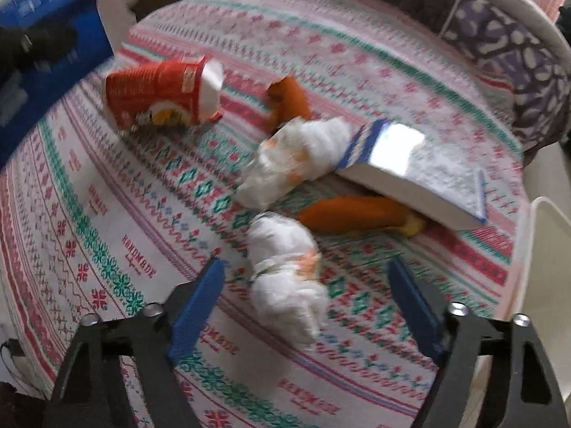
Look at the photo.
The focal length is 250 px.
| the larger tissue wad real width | 0.035 metres |
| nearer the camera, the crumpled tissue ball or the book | the crumpled tissue ball |
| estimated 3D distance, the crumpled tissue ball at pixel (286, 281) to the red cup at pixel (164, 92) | 0.150 metres |
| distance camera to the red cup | 0.141 metres |
